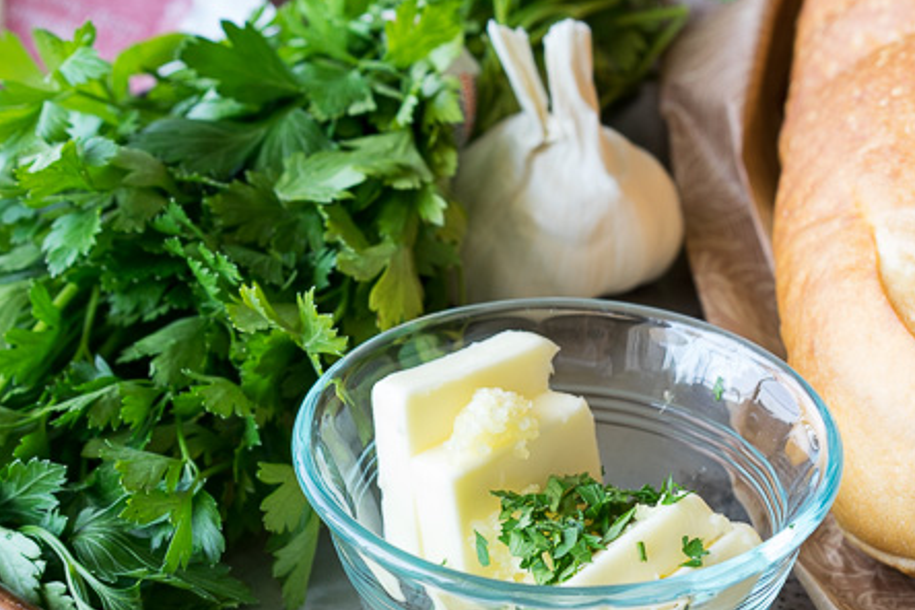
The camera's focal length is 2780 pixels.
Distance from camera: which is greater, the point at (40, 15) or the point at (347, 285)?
point at (40, 15)
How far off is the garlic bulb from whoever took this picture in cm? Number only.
47.7
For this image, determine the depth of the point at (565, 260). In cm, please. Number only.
47.9
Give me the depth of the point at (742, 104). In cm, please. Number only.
53.0
